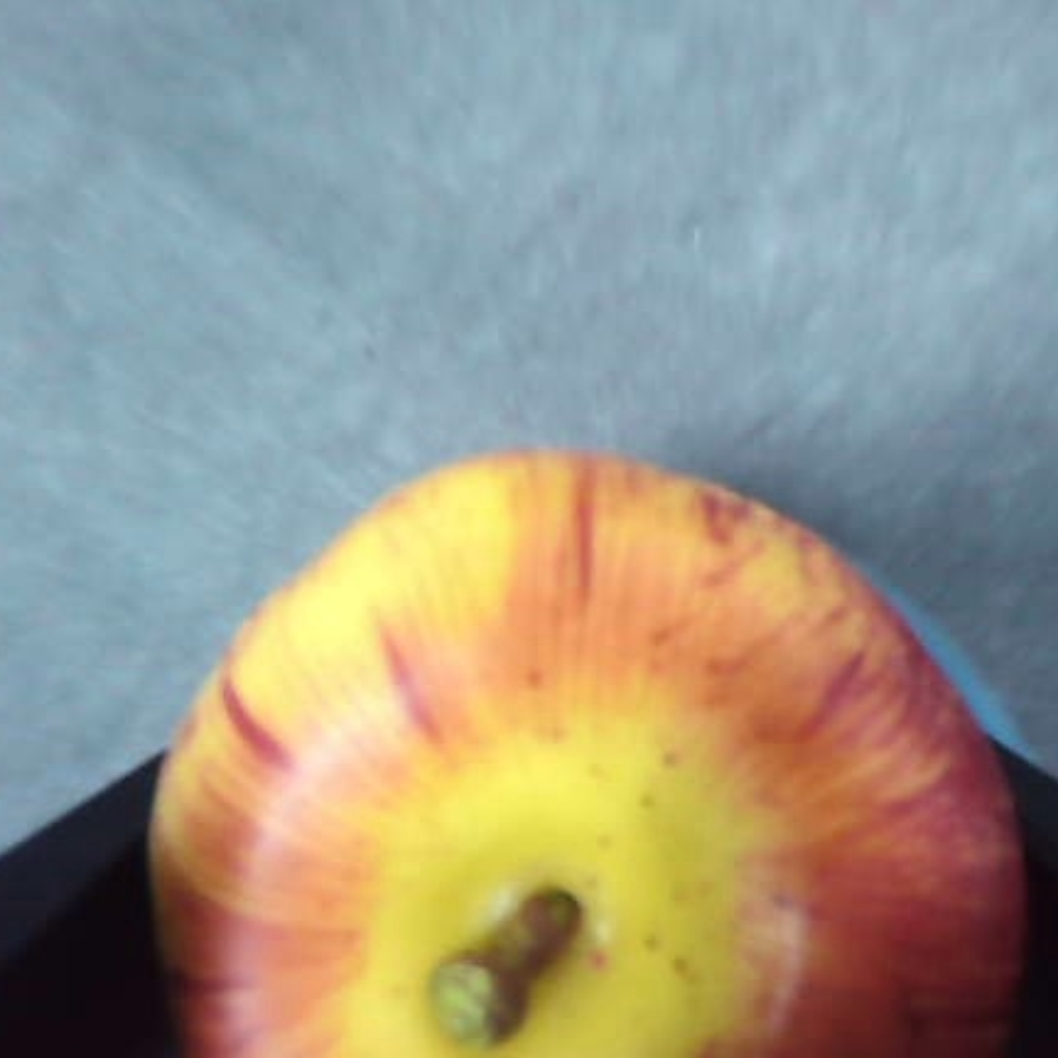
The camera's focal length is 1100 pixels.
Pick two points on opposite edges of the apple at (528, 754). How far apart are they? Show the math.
Actual span ≈ 6.2 cm
Edge pixels: (170, 754), (992, 754)
Span in the image = 992 - 170 = 822 px
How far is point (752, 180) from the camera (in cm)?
22.4
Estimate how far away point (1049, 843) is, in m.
0.087
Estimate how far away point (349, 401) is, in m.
0.218
